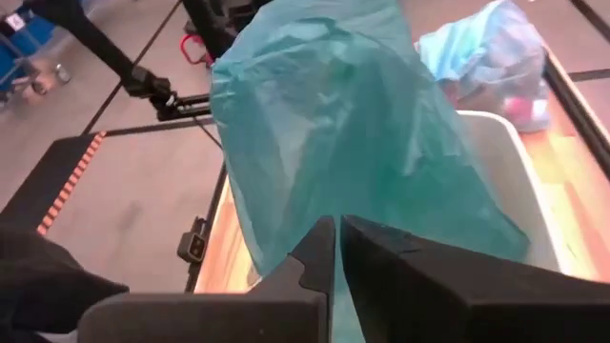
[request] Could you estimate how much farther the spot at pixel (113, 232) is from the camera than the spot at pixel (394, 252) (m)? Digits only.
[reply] 1.65
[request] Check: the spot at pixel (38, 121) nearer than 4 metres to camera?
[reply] yes
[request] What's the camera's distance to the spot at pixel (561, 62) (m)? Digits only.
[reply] 1.72
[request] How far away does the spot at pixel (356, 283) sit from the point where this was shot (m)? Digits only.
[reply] 0.08
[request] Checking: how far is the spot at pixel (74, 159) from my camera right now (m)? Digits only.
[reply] 2.20
